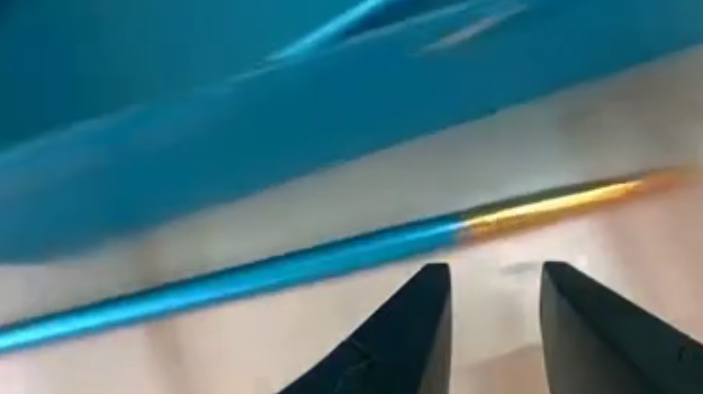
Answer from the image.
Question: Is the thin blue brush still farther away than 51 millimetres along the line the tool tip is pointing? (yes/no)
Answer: no

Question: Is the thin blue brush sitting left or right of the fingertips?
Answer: left

